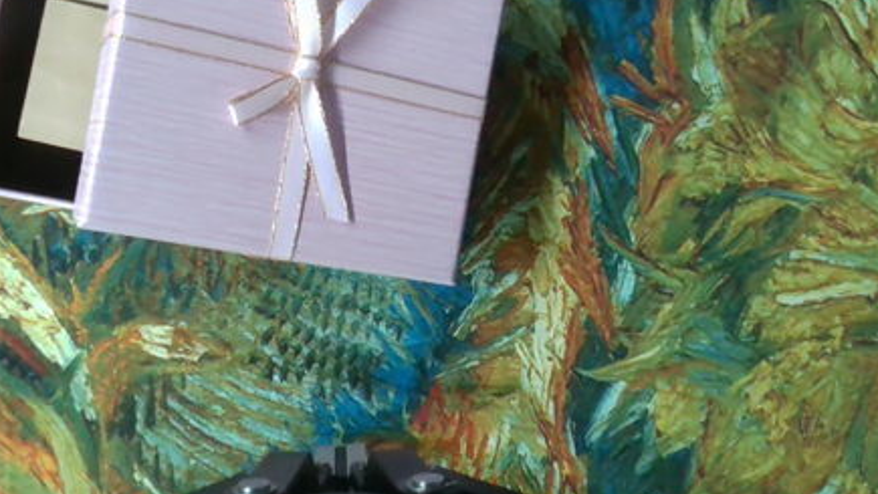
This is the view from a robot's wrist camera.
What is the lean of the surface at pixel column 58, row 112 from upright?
89°
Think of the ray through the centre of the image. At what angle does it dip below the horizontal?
84°
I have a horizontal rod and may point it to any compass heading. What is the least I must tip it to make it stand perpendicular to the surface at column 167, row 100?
72°
